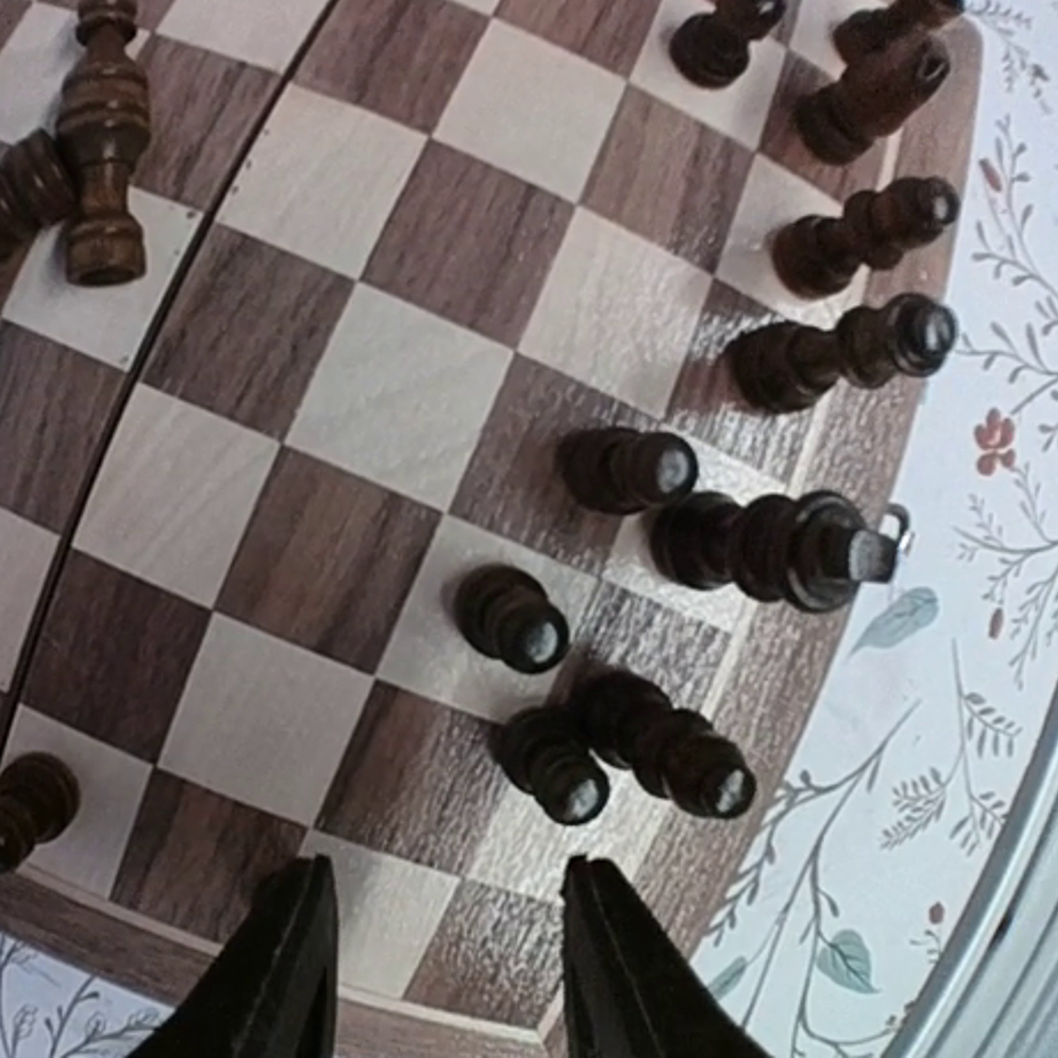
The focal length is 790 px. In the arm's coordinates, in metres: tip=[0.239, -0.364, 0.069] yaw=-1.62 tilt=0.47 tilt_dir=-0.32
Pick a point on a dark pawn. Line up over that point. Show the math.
Dark pawn: pixel (28, 810)
Where the gripper would land: (422, 789)
Offset right in the image ≈ -0.066 m
Offset up in the image ≈ 0.001 m
Image right, in the arm's axes = (cos(yaw), sin(yaw)) = (cos(-1.62), sin(-1.62)) = (-0.049, -0.999)
Image up, in the arm's axes = (-sin(yaw), cos(yaw)) = (0.999, -0.049)
Move = offset right × image right + offset up × image up = -0.066 × (-0.049, -0.999) + 0.001 × (0.999, -0.049) = (0.004, 0.066) m
Target = tip + move = (0.239, -0.364) + (0.004, 0.066) = (0.243, -0.298) m
Length of the move = √(0.004² + 0.066²) = 0.066 m
Lined up to begin with (within 0.02 m)? 0.066 ≥ 0.02, so no
